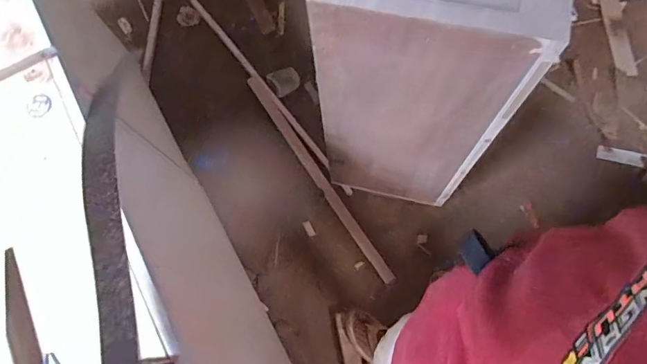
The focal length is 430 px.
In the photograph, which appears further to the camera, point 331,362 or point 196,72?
point 196,72

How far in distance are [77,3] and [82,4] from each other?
0.063 ft

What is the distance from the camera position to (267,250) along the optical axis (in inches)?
60.52

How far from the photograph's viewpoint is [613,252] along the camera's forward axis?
1.049 ft

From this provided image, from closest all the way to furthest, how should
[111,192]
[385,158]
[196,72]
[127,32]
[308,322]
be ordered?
[111,192]
[385,158]
[308,322]
[196,72]
[127,32]

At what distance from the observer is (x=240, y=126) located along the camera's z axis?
66.51 inches

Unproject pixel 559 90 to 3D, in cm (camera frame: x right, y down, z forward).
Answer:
(92.2, -35.9, 168.5)

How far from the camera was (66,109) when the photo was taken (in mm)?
714

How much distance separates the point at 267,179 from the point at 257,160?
9.1 cm

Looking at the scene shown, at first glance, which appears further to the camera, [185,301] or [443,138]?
[185,301]

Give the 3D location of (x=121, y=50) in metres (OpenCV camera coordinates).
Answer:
(-0.753, -0.490, 1.609)

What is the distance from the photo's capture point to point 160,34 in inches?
66.96

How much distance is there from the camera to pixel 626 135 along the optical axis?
166.0cm

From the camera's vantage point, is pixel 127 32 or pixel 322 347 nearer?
pixel 322 347

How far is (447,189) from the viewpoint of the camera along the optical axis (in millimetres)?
1313

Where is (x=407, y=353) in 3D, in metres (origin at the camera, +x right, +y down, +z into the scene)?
(0.105, 0.214, 0.537)

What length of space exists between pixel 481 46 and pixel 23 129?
760 millimetres

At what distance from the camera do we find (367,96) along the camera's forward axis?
0.889 metres

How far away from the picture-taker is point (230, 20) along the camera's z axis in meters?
1.882

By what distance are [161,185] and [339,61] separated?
0.849 m

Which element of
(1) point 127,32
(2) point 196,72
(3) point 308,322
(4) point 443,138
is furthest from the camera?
(1) point 127,32

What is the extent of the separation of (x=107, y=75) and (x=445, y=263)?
138.5cm

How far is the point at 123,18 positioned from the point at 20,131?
138.0 centimetres
